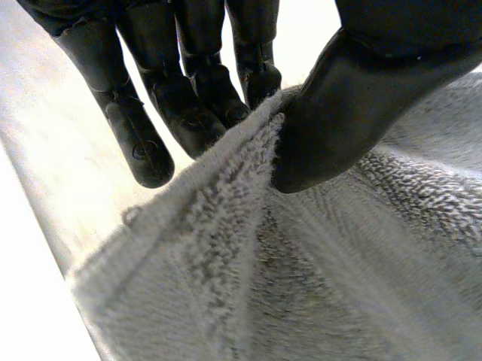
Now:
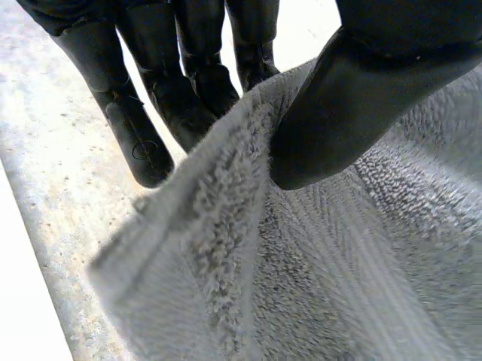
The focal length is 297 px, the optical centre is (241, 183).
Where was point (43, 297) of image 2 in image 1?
[82, 335]
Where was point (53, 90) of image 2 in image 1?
[66, 126]
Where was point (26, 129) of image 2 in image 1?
[46, 168]
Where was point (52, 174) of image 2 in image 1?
[75, 209]
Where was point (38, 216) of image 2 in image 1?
[67, 253]
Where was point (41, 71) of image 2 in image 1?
[52, 109]
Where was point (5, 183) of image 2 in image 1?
[33, 224]
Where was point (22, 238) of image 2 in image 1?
[55, 278]
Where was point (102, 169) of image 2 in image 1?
[122, 197]
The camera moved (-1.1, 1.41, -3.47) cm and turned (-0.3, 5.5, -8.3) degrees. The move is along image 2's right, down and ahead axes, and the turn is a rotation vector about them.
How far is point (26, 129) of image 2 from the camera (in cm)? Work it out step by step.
Same point in image 1: (46, 168)
Lens distortion: small
Without the rotation = (46, 168) rotated by (0.3, -5.5, 8.3) degrees = (7, 133)
Disparity in x = 7 - 26 = -19 px
Pixels from centre = 7 - 241 = -234 px
Depth = (focal length * move right - pixels from centre * move ahead) / disparity = (297 * (-1.1) - (-234) * (-3.47)) / (-19) = (-326.7 - 811.98) / (-19) = -1138.68 / (-19) = 59.9 cm
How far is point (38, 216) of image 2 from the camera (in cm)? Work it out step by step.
Same point in image 1: (67, 253)
Lens distortion: small
Without the rotation = (67, 253) rotated by (0.3, -5.5, 8.3) degrees = (18, 226)
Disparity in x = 18 - 38 = -20 px
Pixels from centre = 18 - 241 = -223 px
Depth = (focal length * move right - pixels from centre * move ahead) / disparity = (297 * (-1.1) - (-223) * (-3.47)) / (-20) = (-326.7 - 773.81) / (-20) = -1100.51 / (-20) = 55.0 cm
